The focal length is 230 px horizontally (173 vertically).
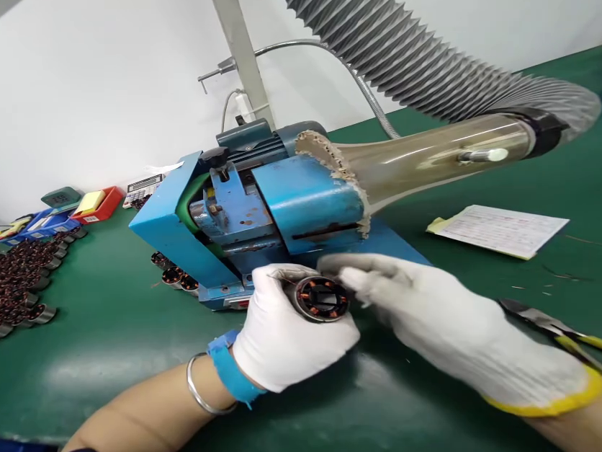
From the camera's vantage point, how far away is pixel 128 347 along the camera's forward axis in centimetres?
29.2

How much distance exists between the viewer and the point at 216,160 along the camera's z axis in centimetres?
28.4

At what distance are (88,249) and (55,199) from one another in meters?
0.427

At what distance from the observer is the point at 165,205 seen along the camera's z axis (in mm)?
191

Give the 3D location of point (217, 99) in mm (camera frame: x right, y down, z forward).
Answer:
(-216, -476, 601)

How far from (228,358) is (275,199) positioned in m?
0.198

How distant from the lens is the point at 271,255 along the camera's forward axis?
27.9 cm

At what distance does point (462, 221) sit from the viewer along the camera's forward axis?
440mm

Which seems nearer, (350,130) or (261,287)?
(261,287)

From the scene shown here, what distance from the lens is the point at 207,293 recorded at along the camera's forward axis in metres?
0.302

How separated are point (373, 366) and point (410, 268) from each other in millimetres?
268

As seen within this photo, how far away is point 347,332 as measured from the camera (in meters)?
0.210

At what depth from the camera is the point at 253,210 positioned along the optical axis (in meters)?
0.247

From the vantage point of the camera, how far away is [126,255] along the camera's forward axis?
478 millimetres

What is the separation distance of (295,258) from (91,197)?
830mm

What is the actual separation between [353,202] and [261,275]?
11.3 centimetres

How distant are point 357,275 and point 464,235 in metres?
0.265

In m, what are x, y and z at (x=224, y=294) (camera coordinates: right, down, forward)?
(-0.098, 0.124, 0.301)

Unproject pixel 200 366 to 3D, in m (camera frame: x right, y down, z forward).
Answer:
(-0.088, 0.177, 0.201)
